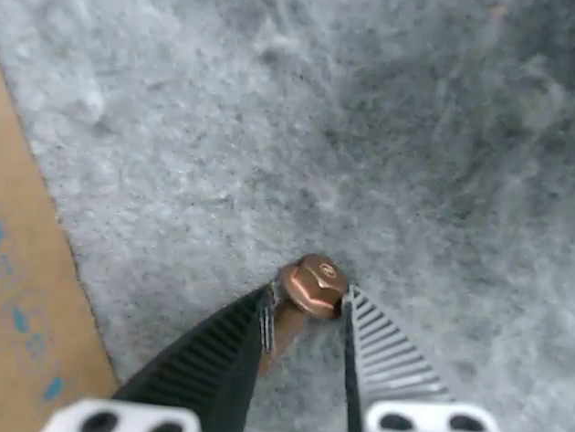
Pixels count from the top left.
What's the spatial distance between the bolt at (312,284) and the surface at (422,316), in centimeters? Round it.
4 cm
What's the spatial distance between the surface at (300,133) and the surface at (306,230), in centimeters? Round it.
3 cm
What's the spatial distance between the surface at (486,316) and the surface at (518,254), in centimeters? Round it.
2 cm
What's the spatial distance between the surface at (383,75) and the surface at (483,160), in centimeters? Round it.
4 cm
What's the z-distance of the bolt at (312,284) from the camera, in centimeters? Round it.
11 cm
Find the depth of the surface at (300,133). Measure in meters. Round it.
0.11 m
